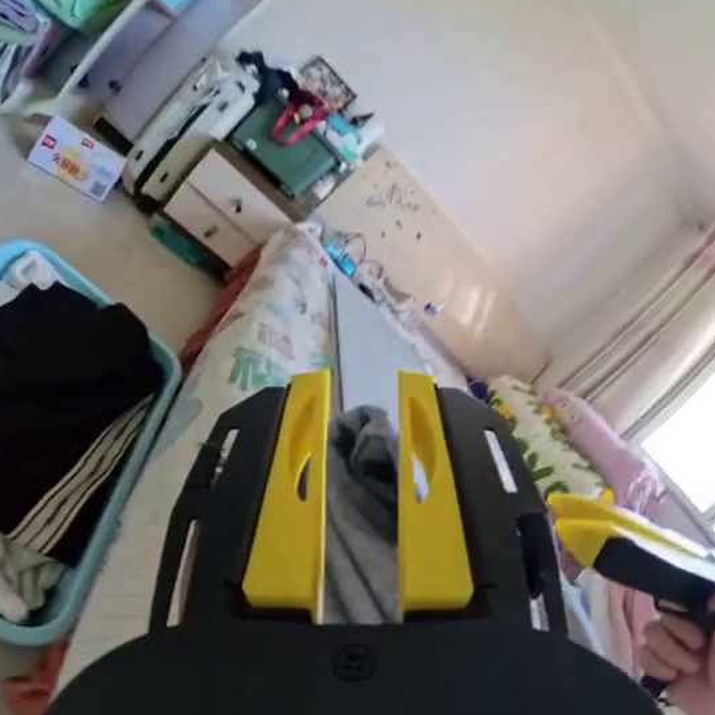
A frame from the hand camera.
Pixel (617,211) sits 8 ft from the camera.
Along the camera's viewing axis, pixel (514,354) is 9 ft out.
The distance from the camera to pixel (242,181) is 5 ft.
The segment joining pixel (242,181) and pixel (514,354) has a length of 7 ft.
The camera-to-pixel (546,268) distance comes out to 8 ft.
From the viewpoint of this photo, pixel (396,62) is 6 ft away.
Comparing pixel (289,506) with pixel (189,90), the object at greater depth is pixel (189,90).
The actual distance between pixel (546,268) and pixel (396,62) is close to 6 ft.
